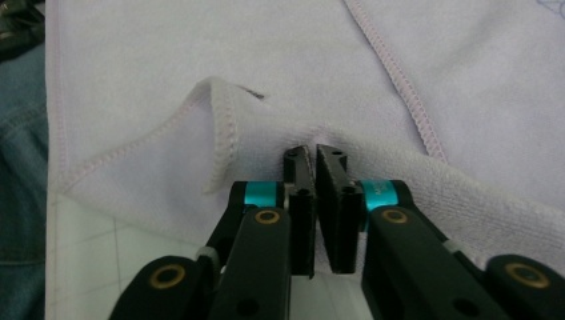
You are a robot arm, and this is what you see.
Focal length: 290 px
Q: State how much farther from the camera the point at (464, 78) is than the point at (95, 271).
A: approx. 1.1 in
Q: farther from camera: the point at (227, 215) than the point at (511, 44)?
A: no
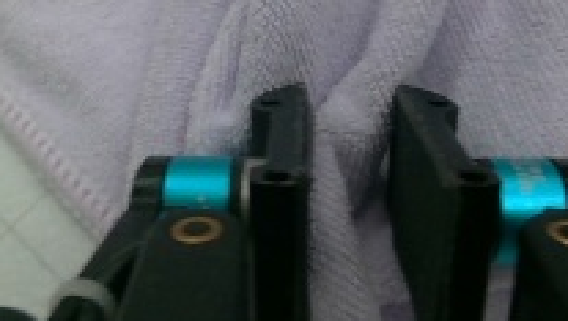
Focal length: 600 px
Q: State how much farther from the camera the point at (12, 130) is than the point at (462, 245).
A: approx. 1.8 in
Q: farther from camera: the point at (26, 160) than the point at (223, 259)?
A: yes
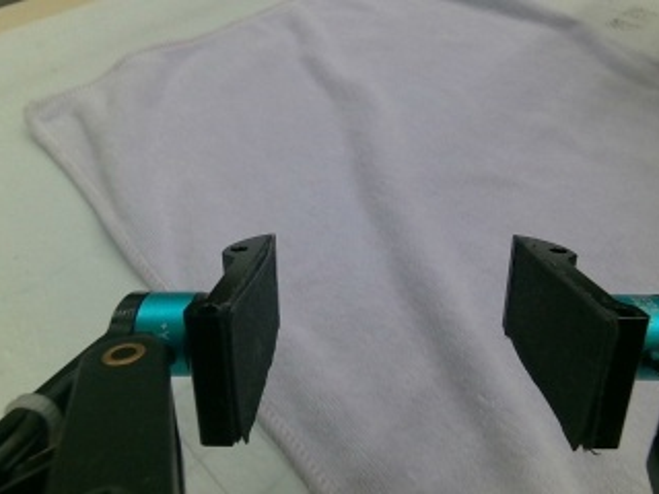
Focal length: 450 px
Q: State how much farther from the camera the point at (283, 91) is than the point at (476, 223).
A: approx. 2.3 in
Q: farther from camera: the point at (301, 381) than the point at (200, 40)?
A: no
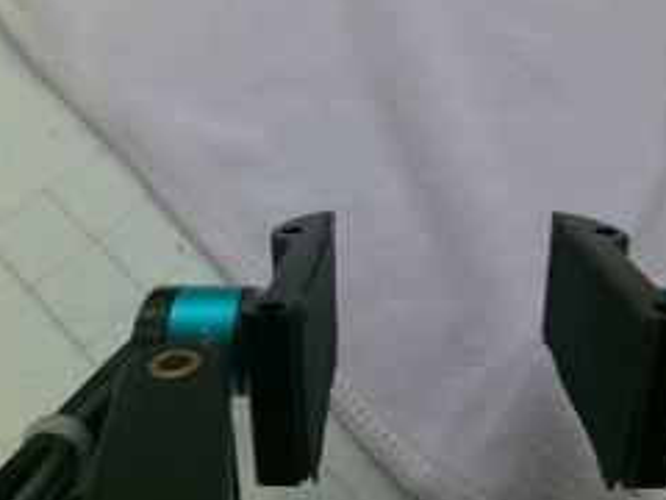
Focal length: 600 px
Q: State how much farther from the camera the point at (76, 43) is than the point at (303, 393).
A: approx. 5.1 in
Q: farther from camera: the point at (425, 15) than the point at (9, 395)?
A: yes
